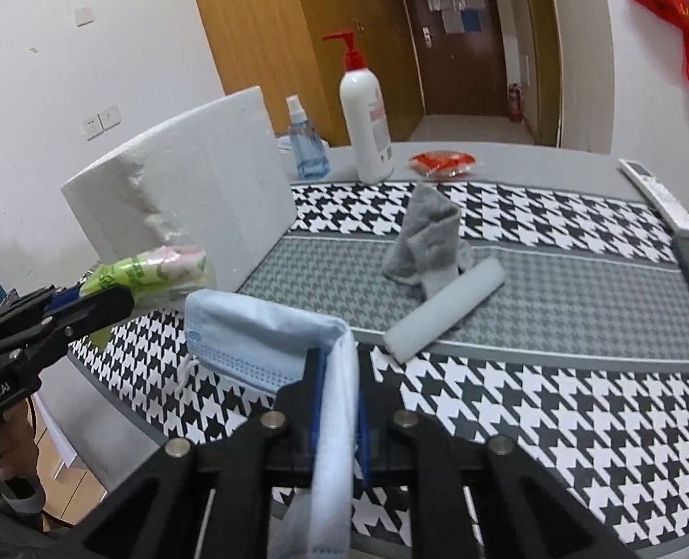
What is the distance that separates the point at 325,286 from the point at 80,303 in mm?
187

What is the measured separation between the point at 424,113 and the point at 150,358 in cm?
394.7

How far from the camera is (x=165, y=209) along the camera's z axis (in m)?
0.195

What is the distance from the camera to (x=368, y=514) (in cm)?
12.4

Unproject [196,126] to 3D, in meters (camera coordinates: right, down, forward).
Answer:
(-0.116, -0.120, 0.205)

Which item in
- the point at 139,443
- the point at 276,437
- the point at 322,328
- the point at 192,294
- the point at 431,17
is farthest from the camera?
the point at 431,17

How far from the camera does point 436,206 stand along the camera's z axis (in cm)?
20.7

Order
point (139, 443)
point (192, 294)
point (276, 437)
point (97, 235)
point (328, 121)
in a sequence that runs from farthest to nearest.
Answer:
point (328, 121)
point (97, 235)
point (139, 443)
point (192, 294)
point (276, 437)

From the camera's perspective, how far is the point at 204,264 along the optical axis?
15.2 cm

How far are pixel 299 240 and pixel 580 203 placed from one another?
32.4 centimetres

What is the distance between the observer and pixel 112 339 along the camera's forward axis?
26.8 centimetres

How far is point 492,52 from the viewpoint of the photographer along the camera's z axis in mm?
2529

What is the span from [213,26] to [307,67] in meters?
0.624

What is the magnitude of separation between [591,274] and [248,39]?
167.8 cm

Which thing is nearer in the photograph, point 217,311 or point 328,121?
point 217,311

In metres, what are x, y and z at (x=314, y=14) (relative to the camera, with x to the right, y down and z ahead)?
(-0.134, -1.259, 1.083)

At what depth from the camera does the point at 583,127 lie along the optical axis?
42.97 inches

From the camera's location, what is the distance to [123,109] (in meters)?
0.925

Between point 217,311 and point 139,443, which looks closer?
point 217,311

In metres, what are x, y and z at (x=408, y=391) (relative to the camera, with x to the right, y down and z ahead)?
(0.038, 0.066, 0.175)

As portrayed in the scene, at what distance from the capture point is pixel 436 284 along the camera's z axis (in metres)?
0.210

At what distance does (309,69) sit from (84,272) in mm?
1318

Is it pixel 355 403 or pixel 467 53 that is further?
pixel 467 53
